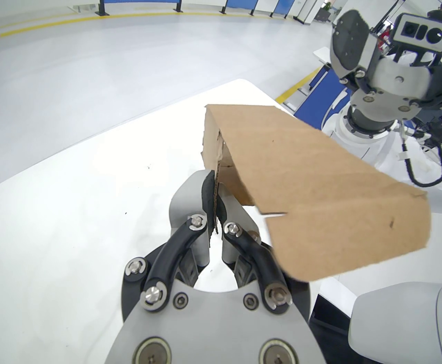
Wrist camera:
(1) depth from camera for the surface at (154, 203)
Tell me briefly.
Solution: Maybe 1.1 ft.
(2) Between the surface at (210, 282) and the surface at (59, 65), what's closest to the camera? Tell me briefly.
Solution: That would be the surface at (210, 282).
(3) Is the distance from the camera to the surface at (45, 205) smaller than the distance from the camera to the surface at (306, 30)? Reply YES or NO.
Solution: YES.
